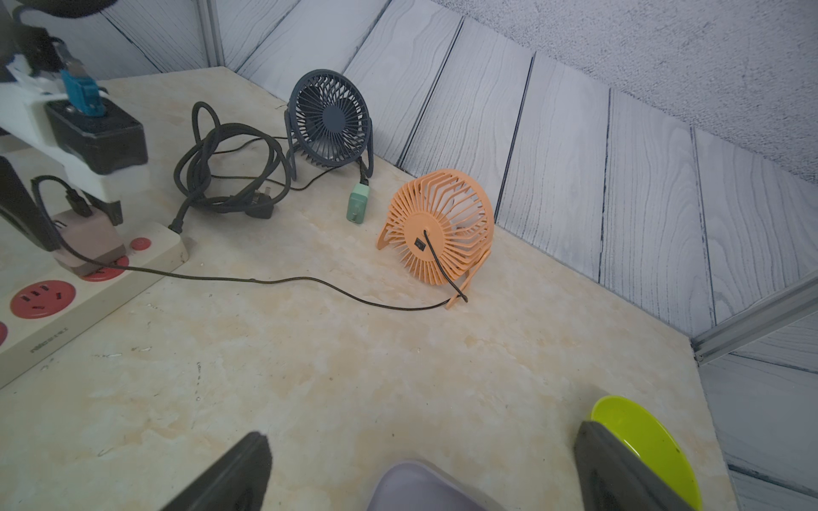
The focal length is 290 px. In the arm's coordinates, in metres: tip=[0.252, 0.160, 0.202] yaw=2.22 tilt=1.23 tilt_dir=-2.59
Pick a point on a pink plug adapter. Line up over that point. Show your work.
Pink plug adapter: pixel (85, 239)
Where the gripper would land: (350, 510)
Offset right in the image ≈ -0.250 m
Offset up in the image ≈ 0.155 m
Image right, in the arm's axes = (cos(yaw), sin(yaw)) = (cos(2.22), sin(2.22)) = (-0.605, 0.797)
Image up, in the arm's axes = (-sin(yaw), cos(yaw)) = (-0.797, -0.605)
Move = offset right × image right + offset up × image up = -0.250 × (-0.605, 0.797) + 0.155 × (-0.797, -0.605) = (0.028, -0.293) m
New position = tip + move = (0.252, 0.160) + (0.028, -0.293) = (0.280, -0.133) m
Distance to move = √(0.028² + (-0.293)²) = 0.294 m
Lined up already (within 0.02 m)? 0.294 ≥ 0.02, so no
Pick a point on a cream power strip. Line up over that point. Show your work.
Cream power strip: pixel (151, 261)
Where the gripper would land: (350, 510)
Offset right in the image ≈ -0.226 m
Offset up in the image ≈ 0.174 m
Image right, in the arm's axes = (cos(yaw), sin(yaw)) = (cos(2.22), sin(2.22)) = (-0.605, 0.797)
Image up, in the arm's axes = (-sin(yaw), cos(yaw)) = (-0.797, -0.605)
Move = offset right × image right + offset up × image up = -0.226 × (-0.605, 0.797) + 0.174 × (-0.797, -0.605) = (-0.002, -0.285) m
New position = tip + move = (0.252, 0.160) + (-0.002, -0.285) = (0.250, -0.125) m
Distance to move = √((-0.002)² + (-0.285)²) = 0.285 m
Lined up already (within 0.02 m)? 0.285 ≥ 0.02, so no
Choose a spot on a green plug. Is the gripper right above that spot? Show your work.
Green plug: pixel (358, 206)
Where the gripper would land: (350, 510)
Offset right in the image ≈ -0.036 m (measured in the arm's xy plane; from this camera angle, the point appears right of the landing spot)
Offset up in the image ≈ 0.326 m
Image right, in the arm's axes = (cos(yaw), sin(yaw)) = (cos(2.22), sin(2.22)) = (-0.605, 0.797)
Image up, in the arm's axes = (-sin(yaw), cos(yaw)) = (-0.797, -0.605)
Move = offset right × image right + offset up × image up = -0.036 × (-0.605, 0.797) + 0.326 × (-0.797, -0.605) = (-0.238, -0.226) m
New position = tip + move = (0.252, 0.160) + (-0.238, -0.226) = (0.014, -0.066) m
Distance to move = √((-0.238)² + (-0.226)²) = 0.328 m
Lined up (within 0.02 m)? 0.328 ≥ 0.02, so no
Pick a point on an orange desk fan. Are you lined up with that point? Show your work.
Orange desk fan: pixel (438, 231)
Where the gripper would land: (350, 510)
Offset right in the image ≈ 0.061 m
Offset up in the image ≈ 0.240 m
Image right, in the arm's axes = (cos(yaw), sin(yaw)) = (cos(2.22), sin(2.22)) = (-0.605, 0.797)
Image up, in the arm's axes = (-sin(yaw), cos(yaw)) = (-0.797, -0.605)
Move = offset right × image right + offset up × image up = 0.061 × (-0.605, 0.797) + 0.240 × (-0.797, -0.605) = (-0.228, -0.097) m
New position = tip + move = (0.252, 0.160) + (-0.228, -0.097) = (0.024, 0.063) m
Distance to move = √((-0.228)² + (-0.097)²) = 0.248 m
Lined up (within 0.02 m)? 0.248 ≥ 0.02, so no
